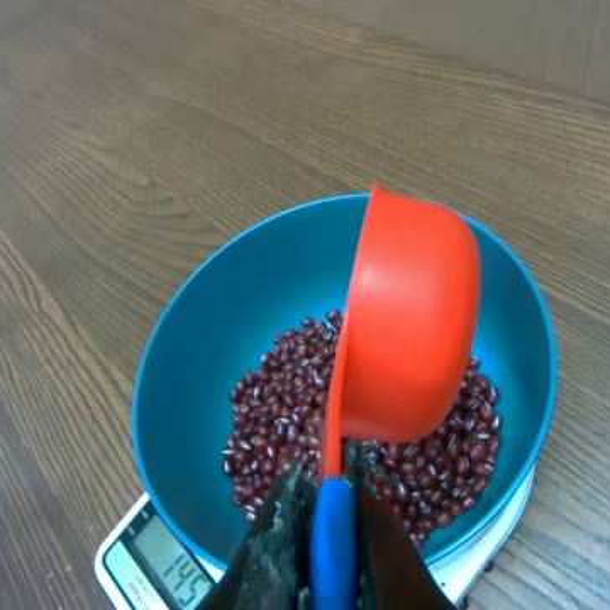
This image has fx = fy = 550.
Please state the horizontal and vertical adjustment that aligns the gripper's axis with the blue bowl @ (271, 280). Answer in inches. Shift 1.5 in left and 1.4 in down.
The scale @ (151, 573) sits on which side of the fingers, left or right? Should be left.
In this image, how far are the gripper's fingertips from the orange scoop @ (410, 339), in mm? It's 35 mm.
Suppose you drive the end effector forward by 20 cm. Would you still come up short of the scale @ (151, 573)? nope
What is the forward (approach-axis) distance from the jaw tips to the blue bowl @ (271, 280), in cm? Still 18.8 cm.
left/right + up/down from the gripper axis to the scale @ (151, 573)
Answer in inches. It's 3.8 in left and 6.5 in down in the gripper's frame.
